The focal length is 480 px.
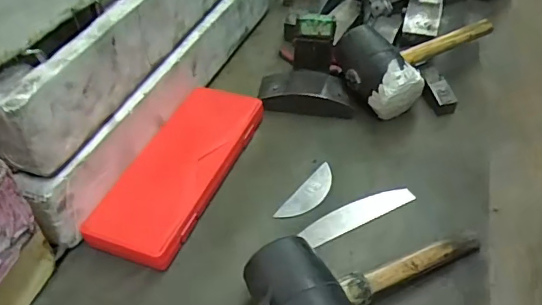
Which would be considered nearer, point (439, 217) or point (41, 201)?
point (41, 201)

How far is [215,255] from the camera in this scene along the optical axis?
47.8 centimetres

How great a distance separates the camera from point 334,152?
0.595m

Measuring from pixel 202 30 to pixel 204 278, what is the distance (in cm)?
32.2

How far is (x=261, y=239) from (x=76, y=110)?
22.0 cm

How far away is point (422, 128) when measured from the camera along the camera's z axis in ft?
1.993

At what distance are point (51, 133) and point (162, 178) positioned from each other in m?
0.139

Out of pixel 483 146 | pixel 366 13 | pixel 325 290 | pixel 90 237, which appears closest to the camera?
pixel 325 290

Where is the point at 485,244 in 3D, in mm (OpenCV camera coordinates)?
(215, 92, 482)

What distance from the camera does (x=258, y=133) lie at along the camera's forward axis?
1.935 feet

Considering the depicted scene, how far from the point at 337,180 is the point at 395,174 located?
0.067 meters

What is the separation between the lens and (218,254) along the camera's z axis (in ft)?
1.574

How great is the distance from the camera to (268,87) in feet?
2.095

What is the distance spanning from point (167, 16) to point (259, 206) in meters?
0.239

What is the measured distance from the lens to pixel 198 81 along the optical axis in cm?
64.8

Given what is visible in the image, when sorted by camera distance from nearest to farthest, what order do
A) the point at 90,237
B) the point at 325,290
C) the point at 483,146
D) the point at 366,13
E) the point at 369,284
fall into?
1. the point at 325,290
2. the point at 369,284
3. the point at 90,237
4. the point at 483,146
5. the point at 366,13

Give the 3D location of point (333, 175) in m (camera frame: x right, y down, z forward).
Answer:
(0.074, 0.027, 0.569)

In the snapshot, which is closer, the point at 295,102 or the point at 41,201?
the point at 41,201

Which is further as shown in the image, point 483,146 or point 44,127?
point 483,146

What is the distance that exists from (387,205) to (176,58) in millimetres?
300

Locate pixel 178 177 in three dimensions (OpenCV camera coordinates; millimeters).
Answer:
(-102, 28, 530)

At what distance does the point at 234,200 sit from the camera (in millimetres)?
521

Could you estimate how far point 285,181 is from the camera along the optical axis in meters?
0.554
